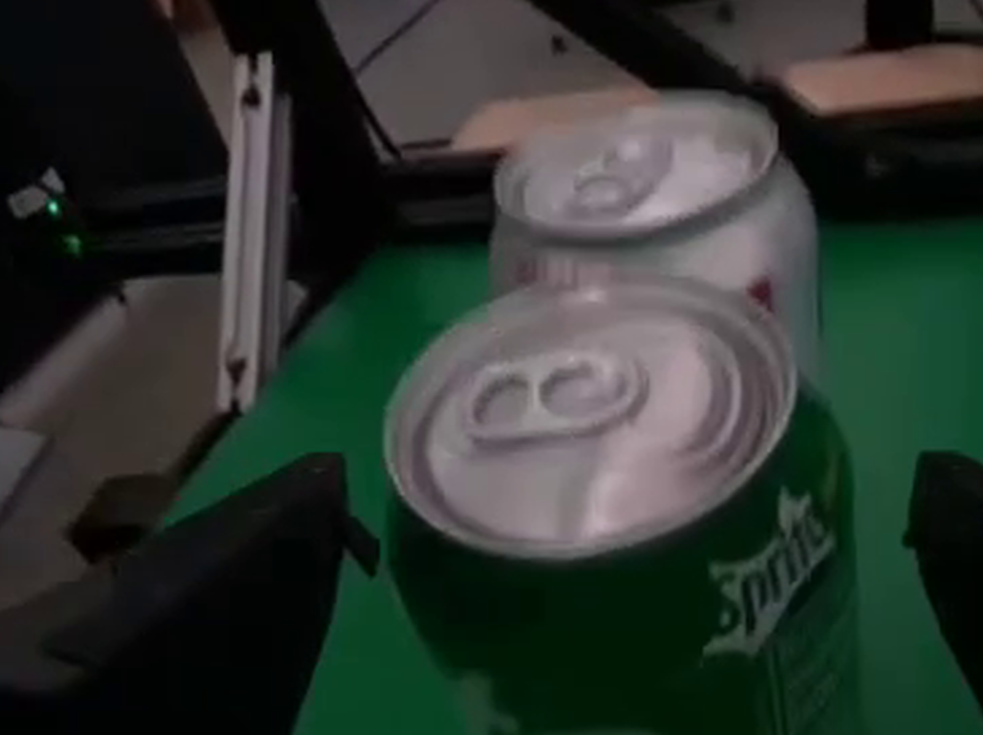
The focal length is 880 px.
Operator: For the silver can located at (658, 184) to end up horizontally centred in the image, which way sideways does it need to move?
A. left
B. right
Robot: A.
Operator: If the silver can located at (658, 184) marks the destination, how far should the green can located at (612, 561) travel left/right, up/down and forward/back as the camera sees it?
A. 1.5 cm to the right; 5.2 cm down; 7.3 cm forward
B. 1.5 cm to the right; 5.2 cm up; 7.3 cm forward
Robot: B.
